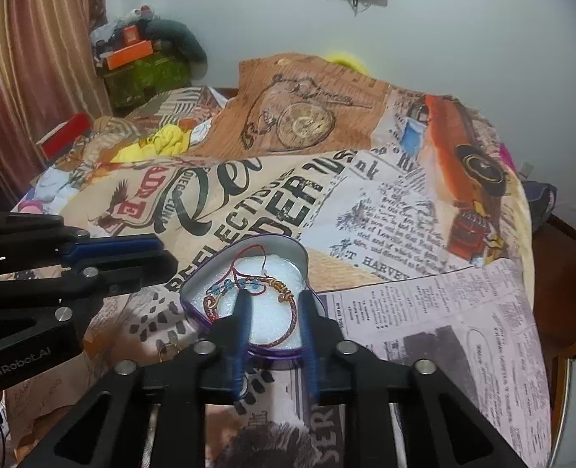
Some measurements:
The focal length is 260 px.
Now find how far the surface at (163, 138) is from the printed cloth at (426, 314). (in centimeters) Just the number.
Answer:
62.9
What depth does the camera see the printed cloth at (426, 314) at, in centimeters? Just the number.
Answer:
19.5
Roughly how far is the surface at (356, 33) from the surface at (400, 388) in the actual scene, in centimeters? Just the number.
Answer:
145.2
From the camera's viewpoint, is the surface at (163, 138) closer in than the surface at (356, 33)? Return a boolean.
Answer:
True
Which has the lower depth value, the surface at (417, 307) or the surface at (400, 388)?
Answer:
surface at (400, 388)
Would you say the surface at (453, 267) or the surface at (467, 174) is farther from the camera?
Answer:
surface at (467, 174)
